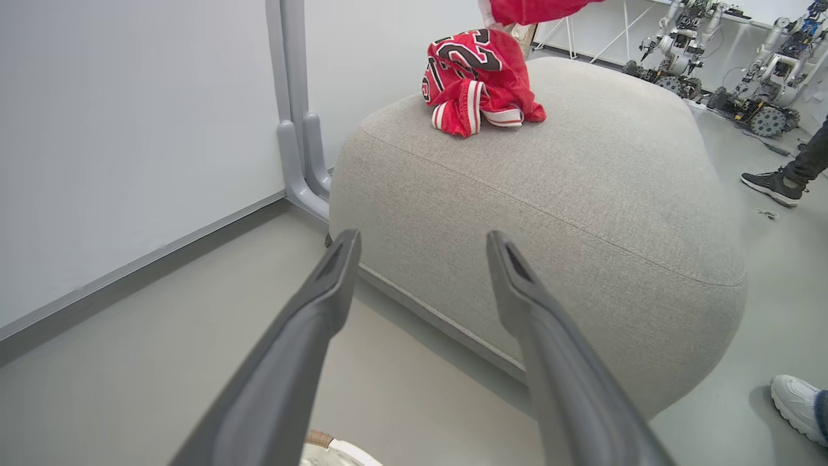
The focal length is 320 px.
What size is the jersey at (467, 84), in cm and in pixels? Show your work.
True size ≈ 15.5 cm
Endpoints: (423, 95), (527, 71)
Size in the image = √((527 − 423)² + (95 − 71)²) = 107 px
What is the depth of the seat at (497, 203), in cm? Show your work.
True size ≈ 52.0 cm
Endpoints: (339, 155), (746, 280)
Size in the image = √((746 − 339)² + (280 − 155)²) = 426 px
Depth = focal length × true size ÷ size in the image = 320 × 52.0 ÷ 426 = 39.1 cm
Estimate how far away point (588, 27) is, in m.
3.457
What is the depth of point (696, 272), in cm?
31.0
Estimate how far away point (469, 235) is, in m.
0.385
